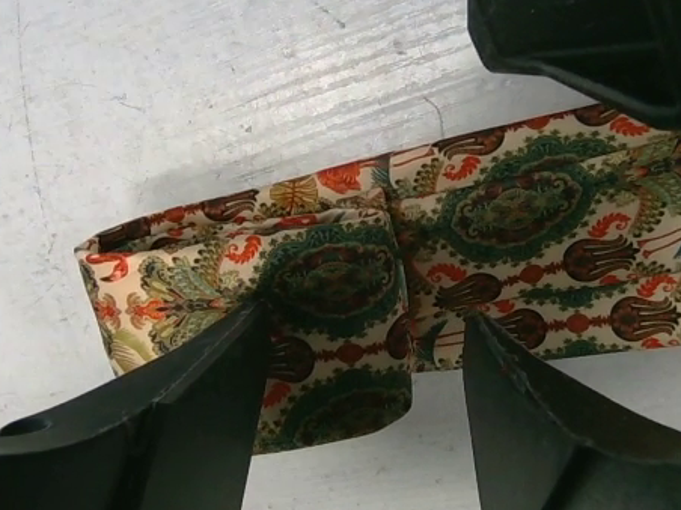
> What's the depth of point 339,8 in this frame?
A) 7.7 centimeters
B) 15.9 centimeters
B
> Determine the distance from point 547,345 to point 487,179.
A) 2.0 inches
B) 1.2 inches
A
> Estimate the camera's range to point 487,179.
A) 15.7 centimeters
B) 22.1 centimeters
A
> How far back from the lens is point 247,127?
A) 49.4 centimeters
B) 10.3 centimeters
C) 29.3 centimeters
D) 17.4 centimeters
D
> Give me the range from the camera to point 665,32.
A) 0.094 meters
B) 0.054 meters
B
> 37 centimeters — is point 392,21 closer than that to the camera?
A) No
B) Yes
B
